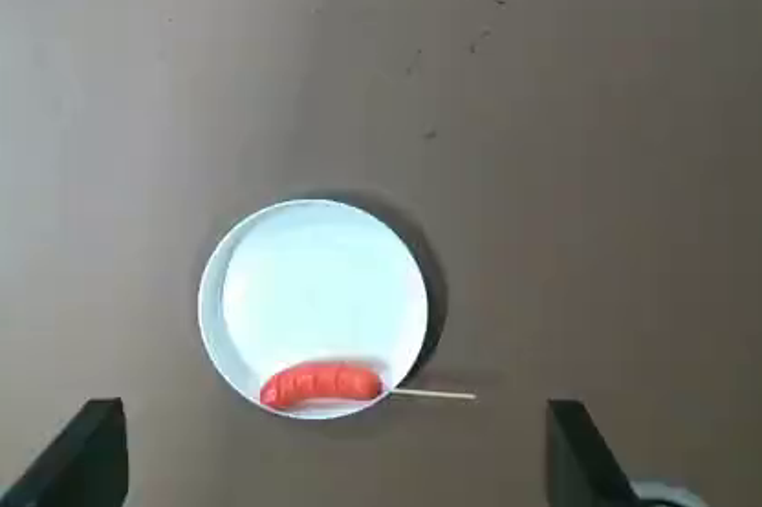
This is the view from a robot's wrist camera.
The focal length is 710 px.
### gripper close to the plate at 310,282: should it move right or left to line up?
Left

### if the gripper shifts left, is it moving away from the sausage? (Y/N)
N

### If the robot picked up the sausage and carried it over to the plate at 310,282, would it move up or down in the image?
Up

